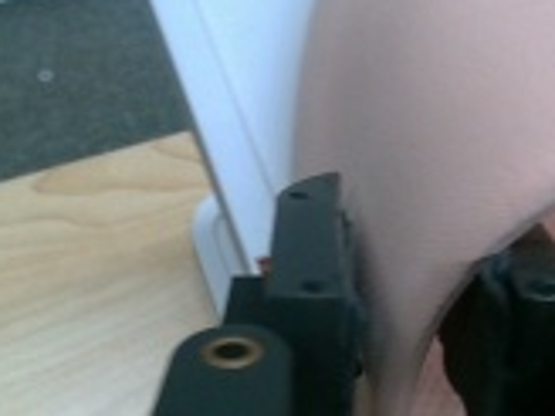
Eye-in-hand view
point (194, 62) distance from lens = 0.165 meters
point (18, 86) depth estimate = 1.103 meters
point (62, 312) depth from viewpoint = 0.312 meters
